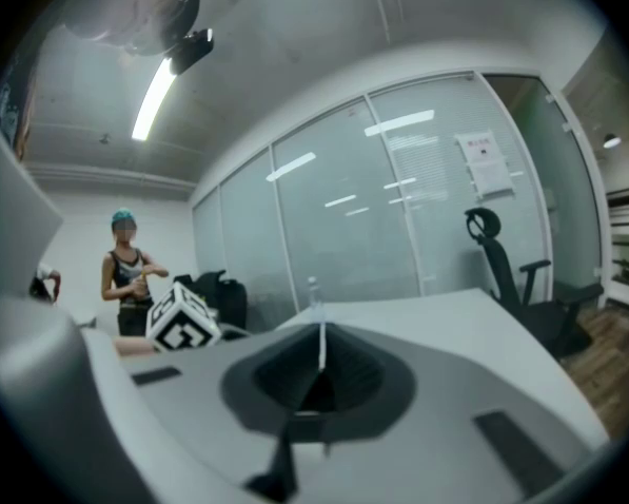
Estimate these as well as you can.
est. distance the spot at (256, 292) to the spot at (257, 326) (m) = 0.5
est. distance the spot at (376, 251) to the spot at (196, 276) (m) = 3.2
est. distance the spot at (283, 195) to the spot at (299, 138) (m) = 0.6
